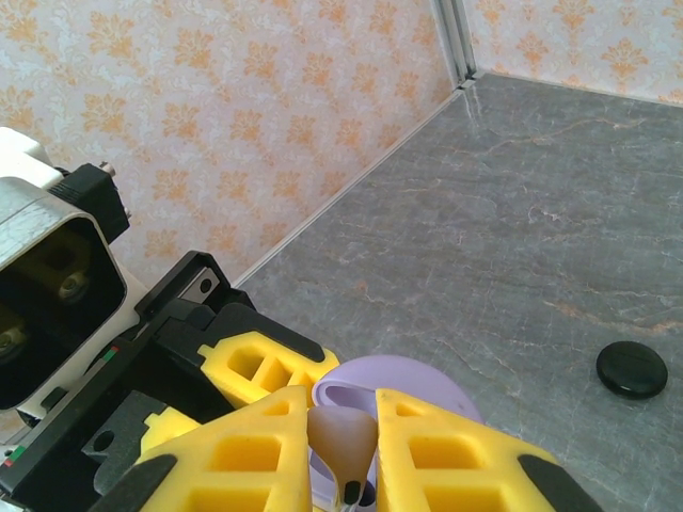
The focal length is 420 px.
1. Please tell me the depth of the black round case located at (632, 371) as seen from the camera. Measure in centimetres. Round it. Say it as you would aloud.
Thirty-four centimetres.
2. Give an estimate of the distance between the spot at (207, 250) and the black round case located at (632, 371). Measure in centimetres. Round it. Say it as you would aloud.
Fifty-nine centimetres.
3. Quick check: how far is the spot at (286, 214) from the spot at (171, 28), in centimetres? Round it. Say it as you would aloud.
Thirty-three centimetres.
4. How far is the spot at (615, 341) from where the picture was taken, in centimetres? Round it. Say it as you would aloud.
Thirty-eight centimetres.
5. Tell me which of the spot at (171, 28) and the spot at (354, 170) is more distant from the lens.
The spot at (354, 170).
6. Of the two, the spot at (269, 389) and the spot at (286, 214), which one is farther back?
The spot at (286, 214).
